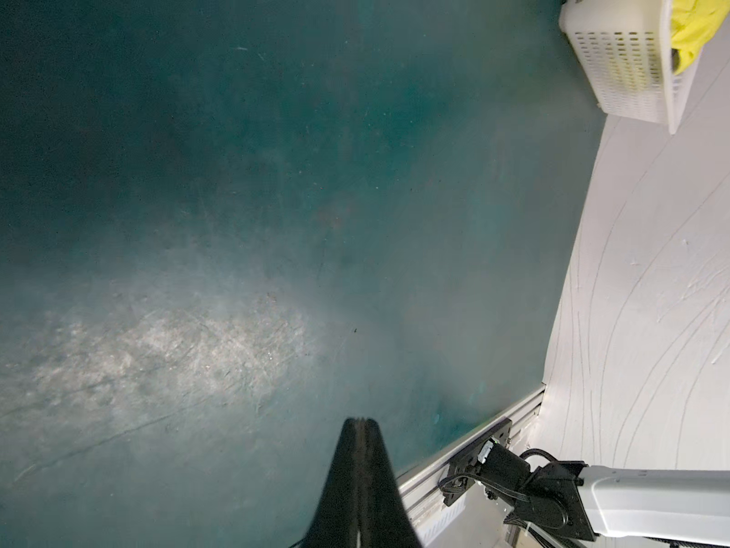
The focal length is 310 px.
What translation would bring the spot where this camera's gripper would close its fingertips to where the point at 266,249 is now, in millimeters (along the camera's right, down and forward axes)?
(-55, -62, 78)

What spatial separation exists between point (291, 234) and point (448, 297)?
20.0cm

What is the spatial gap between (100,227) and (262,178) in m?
0.073

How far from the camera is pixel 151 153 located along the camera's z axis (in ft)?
0.423

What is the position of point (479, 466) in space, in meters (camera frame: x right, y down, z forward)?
(0.172, 0.270, 0.467)

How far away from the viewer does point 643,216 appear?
1.969 ft

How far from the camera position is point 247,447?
7.74 inches

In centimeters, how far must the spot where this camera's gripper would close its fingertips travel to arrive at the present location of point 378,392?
19.0

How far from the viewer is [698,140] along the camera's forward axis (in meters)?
0.549

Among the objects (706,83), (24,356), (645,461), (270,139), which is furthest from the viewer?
(645,461)

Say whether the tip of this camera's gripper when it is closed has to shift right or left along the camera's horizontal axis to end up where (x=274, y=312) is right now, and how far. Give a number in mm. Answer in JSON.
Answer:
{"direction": "left", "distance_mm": 54}

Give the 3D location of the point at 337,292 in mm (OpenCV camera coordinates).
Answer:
(-20, 12, 218)

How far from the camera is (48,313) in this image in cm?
11.9

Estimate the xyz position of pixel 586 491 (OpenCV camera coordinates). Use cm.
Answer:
(26.1, 23.9, 37.0)

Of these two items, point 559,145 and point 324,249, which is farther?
point 559,145

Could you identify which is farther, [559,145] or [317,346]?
[559,145]

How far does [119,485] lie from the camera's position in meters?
0.151

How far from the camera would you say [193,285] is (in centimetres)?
15.3

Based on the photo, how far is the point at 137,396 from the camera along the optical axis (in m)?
0.147

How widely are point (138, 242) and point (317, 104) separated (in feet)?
0.377

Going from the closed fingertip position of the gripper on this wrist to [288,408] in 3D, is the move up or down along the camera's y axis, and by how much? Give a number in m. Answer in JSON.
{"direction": "down", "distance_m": 0.038}

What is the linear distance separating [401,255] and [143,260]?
0.585ft

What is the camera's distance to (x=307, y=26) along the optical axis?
16.1 cm

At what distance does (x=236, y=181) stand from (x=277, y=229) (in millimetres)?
33

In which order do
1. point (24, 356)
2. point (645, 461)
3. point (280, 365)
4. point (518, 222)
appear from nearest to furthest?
point (24, 356) < point (280, 365) < point (518, 222) < point (645, 461)
